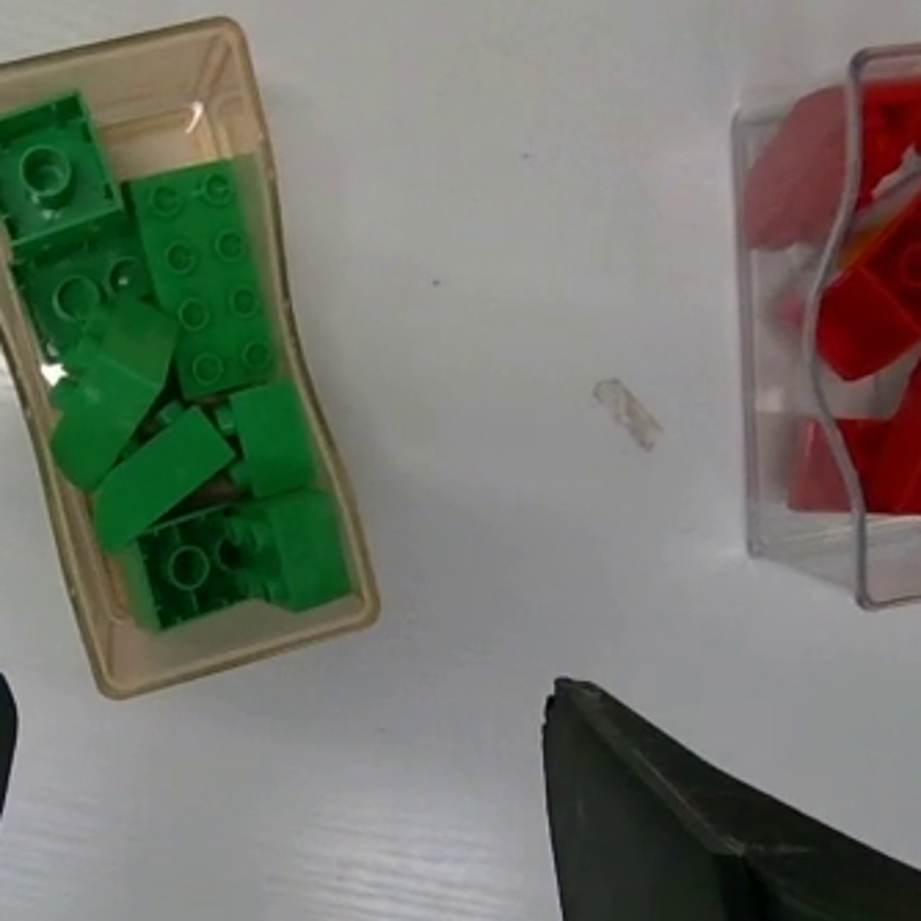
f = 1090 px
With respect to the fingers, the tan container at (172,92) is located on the left.
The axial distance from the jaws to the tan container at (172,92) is 0.216 m.
